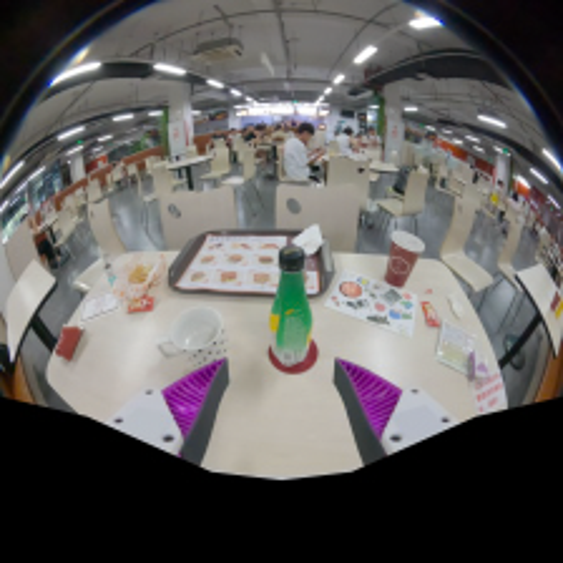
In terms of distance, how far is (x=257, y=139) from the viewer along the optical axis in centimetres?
354.1

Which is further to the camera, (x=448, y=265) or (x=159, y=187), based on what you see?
(x=159, y=187)

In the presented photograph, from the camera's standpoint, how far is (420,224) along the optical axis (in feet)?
8.565

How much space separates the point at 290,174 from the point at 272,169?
2.293m

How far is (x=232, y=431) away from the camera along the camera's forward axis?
0.268 meters

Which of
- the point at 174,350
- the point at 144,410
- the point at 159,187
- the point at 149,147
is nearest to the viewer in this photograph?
the point at 144,410

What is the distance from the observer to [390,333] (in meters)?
0.407

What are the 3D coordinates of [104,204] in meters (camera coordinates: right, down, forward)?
(-1.048, -0.443, 0.894)

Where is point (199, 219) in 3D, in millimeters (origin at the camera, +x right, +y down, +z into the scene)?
(-338, -246, 827)

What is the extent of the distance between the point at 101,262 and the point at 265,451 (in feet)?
2.730

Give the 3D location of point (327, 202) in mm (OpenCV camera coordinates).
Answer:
(176, -304, 809)

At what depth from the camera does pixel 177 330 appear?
0.344 m

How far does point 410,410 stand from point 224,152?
3529 mm

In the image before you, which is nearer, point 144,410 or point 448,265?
point 144,410

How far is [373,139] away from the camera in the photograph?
4.111 meters

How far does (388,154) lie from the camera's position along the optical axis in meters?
5.225

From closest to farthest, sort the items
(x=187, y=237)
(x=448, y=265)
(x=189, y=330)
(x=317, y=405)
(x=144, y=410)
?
(x=144, y=410) < (x=317, y=405) < (x=189, y=330) < (x=187, y=237) < (x=448, y=265)

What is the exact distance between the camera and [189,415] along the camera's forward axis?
0.256ft

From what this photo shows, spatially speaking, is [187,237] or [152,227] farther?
[152,227]

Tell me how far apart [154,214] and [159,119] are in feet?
15.256

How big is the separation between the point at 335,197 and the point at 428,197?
461.4 cm

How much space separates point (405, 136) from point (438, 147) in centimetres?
130.9

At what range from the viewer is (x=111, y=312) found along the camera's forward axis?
443mm
